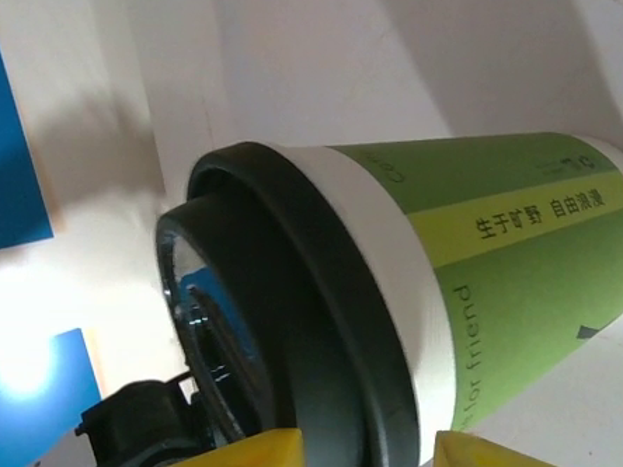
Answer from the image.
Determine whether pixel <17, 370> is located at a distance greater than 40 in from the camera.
No.
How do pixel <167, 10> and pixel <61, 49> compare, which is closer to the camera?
Pixel <167, 10>.
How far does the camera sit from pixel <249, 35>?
Close to 14.6 in.
